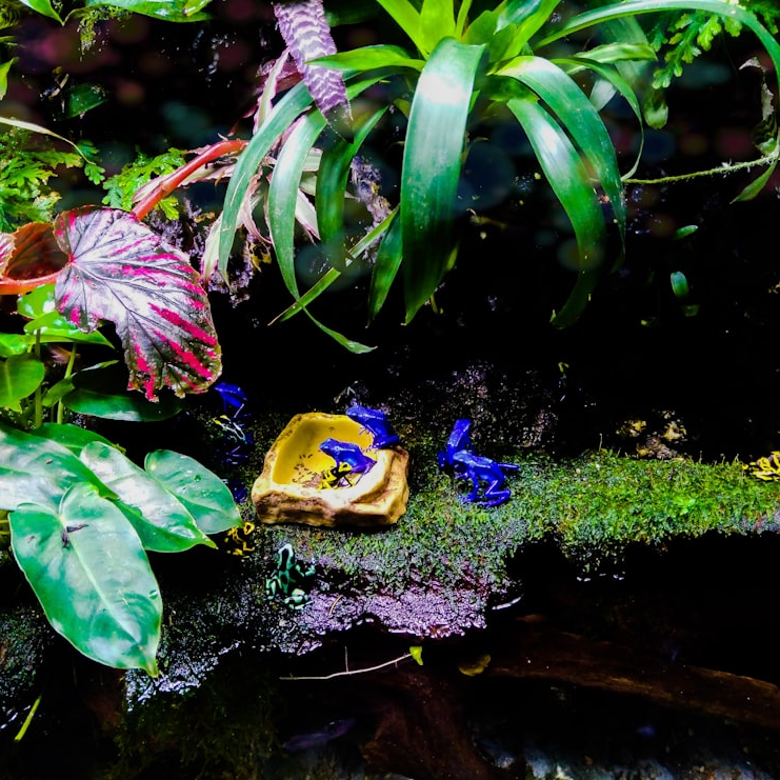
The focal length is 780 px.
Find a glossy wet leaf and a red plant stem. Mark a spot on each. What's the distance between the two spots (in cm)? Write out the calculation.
Glossy wet leaf: pixel (435, 167), depth ≈ 39.5 cm
Red plant stem: pixel (186, 173), depth ≈ 50.3 cm
Difference across the image ≈ 15.7 cm
Depth difference = 50.3 − 39.5 = 10.8 cm
Straight-line distance = √(difference across the image² + depth difference²) = √(15.7² + 10.8²) = 19.1 cm
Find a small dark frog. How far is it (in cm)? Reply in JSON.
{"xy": [288, 578], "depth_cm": 47.2}
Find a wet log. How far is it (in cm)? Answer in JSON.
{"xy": [642, 677], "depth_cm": 47.2}
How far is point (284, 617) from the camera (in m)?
0.47
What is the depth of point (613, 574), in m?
0.49
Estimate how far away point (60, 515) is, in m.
0.38
